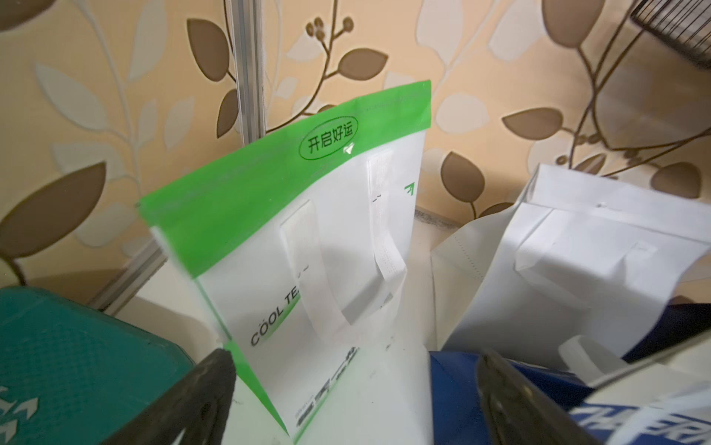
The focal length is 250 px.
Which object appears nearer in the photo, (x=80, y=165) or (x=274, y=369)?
(x=274, y=369)

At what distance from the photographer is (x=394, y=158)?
207 millimetres

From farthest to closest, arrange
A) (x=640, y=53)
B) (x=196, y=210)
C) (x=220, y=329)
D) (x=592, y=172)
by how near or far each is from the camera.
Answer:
(x=592, y=172)
(x=640, y=53)
(x=220, y=329)
(x=196, y=210)

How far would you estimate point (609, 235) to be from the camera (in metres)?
0.27

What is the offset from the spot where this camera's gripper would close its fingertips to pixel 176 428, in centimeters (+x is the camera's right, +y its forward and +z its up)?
(-4.9, -2.8, -0.2)

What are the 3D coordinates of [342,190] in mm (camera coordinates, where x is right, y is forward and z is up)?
(-8, 172, 20)

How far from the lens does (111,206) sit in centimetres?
30.2

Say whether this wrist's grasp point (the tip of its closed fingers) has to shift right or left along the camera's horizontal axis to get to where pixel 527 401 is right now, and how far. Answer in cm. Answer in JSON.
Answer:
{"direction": "right", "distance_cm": 4.8}

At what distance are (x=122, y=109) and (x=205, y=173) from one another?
29.1cm

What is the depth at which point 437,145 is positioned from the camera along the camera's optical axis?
451 mm

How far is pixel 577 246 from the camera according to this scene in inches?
10.71

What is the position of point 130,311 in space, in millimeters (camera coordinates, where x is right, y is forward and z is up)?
(-255, 282, -95)

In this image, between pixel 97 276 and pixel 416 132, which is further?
pixel 97 276

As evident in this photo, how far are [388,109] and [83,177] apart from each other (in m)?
0.32

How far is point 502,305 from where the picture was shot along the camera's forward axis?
29.1 centimetres

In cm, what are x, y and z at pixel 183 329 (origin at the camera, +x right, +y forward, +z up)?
(-19.6, 28.3, -11.5)

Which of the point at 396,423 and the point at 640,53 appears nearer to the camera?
the point at 396,423

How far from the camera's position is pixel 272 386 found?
0.542 ft

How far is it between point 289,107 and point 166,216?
455mm

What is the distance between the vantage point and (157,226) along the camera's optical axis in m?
0.08

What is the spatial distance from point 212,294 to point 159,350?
17.9 cm

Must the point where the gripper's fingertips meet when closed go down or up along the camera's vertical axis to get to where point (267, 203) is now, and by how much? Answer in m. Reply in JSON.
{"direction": "up", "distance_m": 0.059}

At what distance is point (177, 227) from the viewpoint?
8.7cm

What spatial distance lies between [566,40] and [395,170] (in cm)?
31.6

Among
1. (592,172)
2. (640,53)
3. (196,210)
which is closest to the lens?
(196,210)

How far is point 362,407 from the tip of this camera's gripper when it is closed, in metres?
0.24

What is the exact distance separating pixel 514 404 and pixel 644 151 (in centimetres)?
51.7
